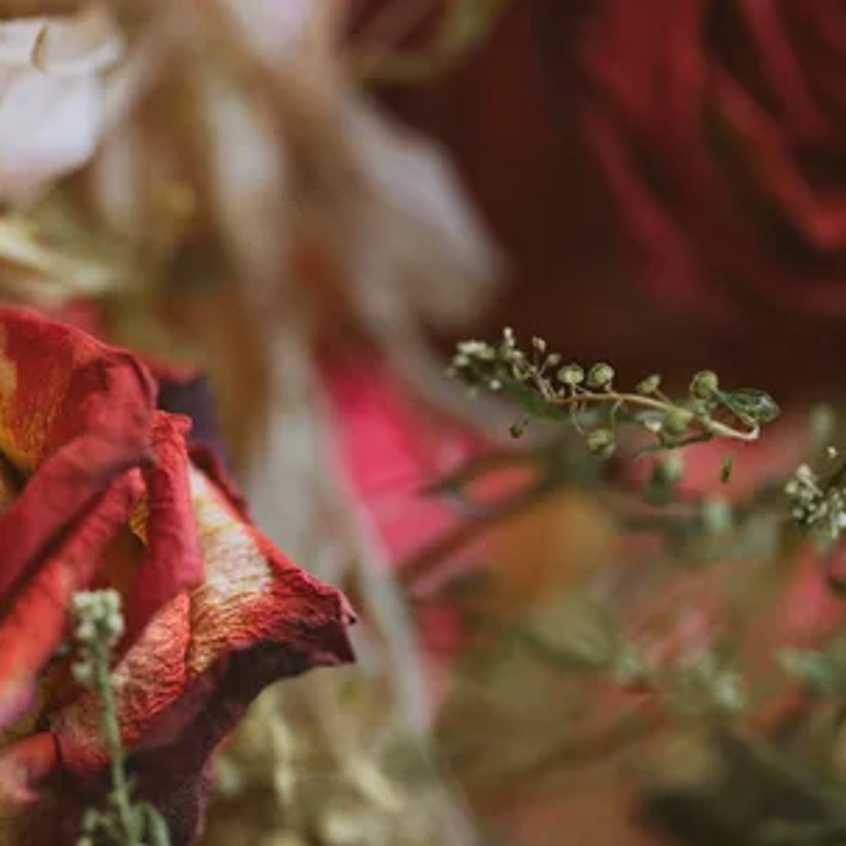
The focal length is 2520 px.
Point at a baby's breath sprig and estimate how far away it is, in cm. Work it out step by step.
Pixel: (610, 397)
Edge pixels: (450, 367), (760, 428)
Size in the image = √((760 - 450)² + (428 - 367)²) = 316 px
True size ≈ 1.9 cm
Depth = focal length · true size / size in the image = 2520 · 1.9 / 316 = 15.2 cm
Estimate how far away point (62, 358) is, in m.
0.15
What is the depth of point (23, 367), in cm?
15.2
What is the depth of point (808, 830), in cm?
19.0
